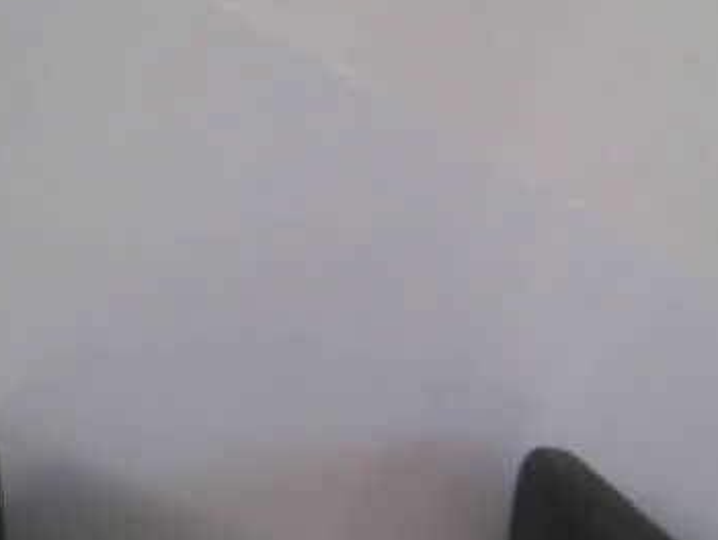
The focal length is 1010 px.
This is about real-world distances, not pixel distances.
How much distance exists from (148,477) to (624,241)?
2.61 inches

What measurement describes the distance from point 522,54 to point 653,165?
21mm

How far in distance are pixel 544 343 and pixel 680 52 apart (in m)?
0.040

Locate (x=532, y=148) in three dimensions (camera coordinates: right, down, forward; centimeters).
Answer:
(2.1, -1.5, 12.9)

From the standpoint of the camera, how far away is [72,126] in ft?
0.399

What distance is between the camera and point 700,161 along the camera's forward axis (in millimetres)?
132

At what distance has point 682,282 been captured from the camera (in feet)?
0.432

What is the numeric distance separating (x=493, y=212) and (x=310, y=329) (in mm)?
27

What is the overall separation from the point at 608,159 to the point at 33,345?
0.246 feet

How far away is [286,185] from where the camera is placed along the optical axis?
12.5 centimetres

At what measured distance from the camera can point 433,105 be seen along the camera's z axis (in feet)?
0.418

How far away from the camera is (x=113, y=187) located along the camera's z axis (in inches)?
4.82

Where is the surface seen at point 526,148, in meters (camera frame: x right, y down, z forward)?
(0.021, -0.015, 0.129)

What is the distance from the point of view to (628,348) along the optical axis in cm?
13.1

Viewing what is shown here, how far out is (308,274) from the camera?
0.412 ft

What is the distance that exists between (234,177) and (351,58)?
21mm

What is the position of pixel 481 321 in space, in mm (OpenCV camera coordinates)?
(15, 6, 128)

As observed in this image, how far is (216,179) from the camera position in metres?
0.124
